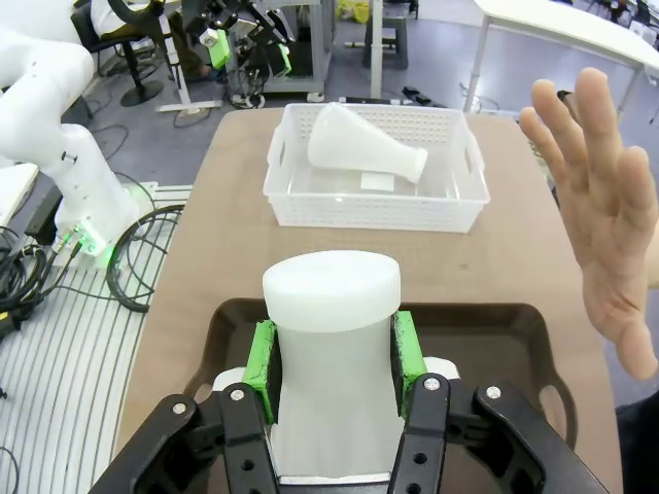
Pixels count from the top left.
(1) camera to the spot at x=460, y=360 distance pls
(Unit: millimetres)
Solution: approximately 393 millimetres
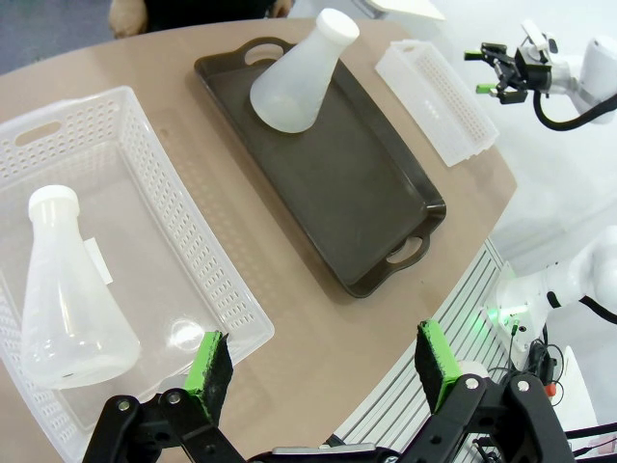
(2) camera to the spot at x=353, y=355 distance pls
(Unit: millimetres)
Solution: approximately 410 millimetres
